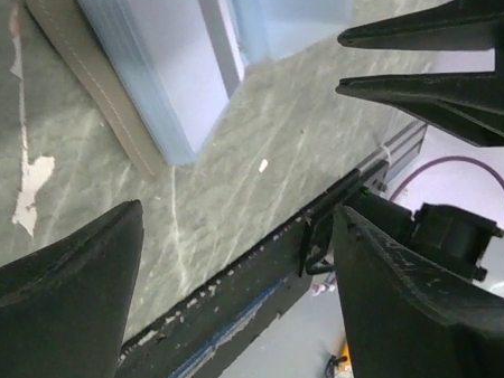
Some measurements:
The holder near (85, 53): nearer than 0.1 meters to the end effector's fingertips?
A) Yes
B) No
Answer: A)
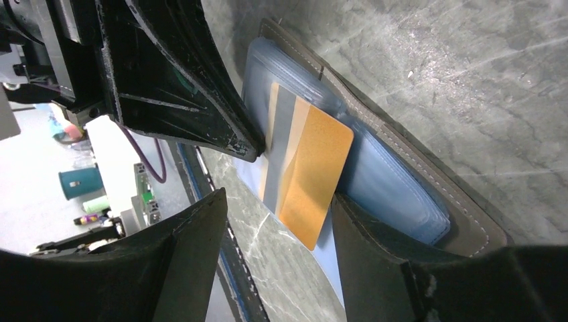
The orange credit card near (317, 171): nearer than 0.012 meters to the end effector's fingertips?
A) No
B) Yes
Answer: A)
